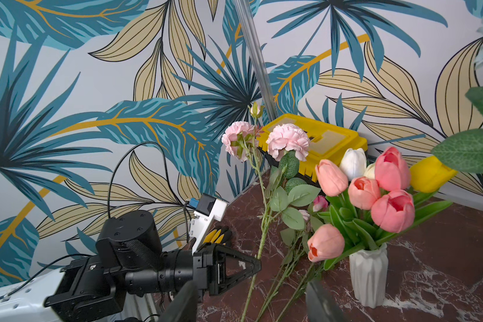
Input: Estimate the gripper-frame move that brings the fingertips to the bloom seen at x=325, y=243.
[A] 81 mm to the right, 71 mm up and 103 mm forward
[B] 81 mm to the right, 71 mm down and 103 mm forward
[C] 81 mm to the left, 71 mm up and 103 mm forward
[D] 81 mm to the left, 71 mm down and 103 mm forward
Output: [B] 81 mm to the right, 71 mm down and 103 mm forward
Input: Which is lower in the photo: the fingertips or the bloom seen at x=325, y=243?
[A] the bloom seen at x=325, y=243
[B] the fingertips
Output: [B] the fingertips
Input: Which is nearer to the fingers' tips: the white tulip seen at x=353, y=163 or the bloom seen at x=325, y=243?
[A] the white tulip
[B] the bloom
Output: [B] the bloom
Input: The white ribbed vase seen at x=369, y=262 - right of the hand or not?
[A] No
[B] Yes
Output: [B] Yes
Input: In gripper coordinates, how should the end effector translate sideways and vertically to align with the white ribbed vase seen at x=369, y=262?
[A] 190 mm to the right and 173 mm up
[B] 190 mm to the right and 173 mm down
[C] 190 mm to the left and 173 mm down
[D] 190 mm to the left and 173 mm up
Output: [B] 190 mm to the right and 173 mm down
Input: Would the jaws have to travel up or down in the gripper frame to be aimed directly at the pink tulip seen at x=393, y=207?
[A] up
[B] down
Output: [B] down
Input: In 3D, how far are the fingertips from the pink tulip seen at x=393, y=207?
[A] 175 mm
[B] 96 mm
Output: [A] 175 mm
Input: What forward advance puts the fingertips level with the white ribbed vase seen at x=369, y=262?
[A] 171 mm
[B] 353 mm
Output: [A] 171 mm
